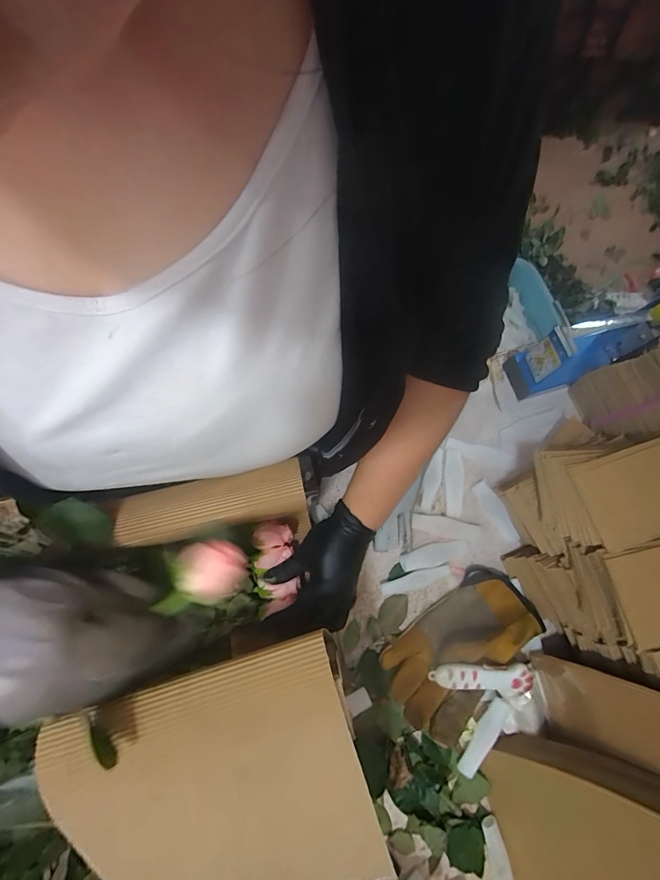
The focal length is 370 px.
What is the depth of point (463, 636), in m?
0.428
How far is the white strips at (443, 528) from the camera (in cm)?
49.1
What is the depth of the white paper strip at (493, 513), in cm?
50.1
